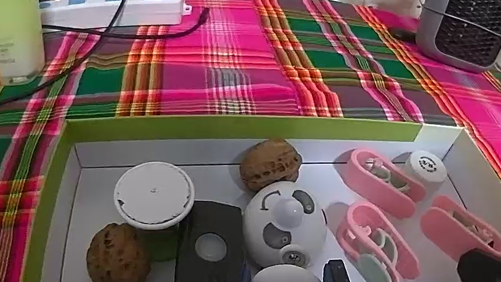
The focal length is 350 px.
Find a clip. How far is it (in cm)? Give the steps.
Location: (372, 243)
Opposite edges: (347, 210), (399, 280)
Span in the image = sqrt((399 - 347)**2 + (280 - 210)**2) = 87 px
True span ~ 4.1 cm
Depth = focal length * true span / span in the image = 350 * 4.1 / 87 = 16.5 cm
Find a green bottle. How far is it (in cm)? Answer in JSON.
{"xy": [13, 41], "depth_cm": 18.3}
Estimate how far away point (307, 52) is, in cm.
31.0
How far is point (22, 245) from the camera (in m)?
0.135
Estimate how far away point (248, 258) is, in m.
0.155
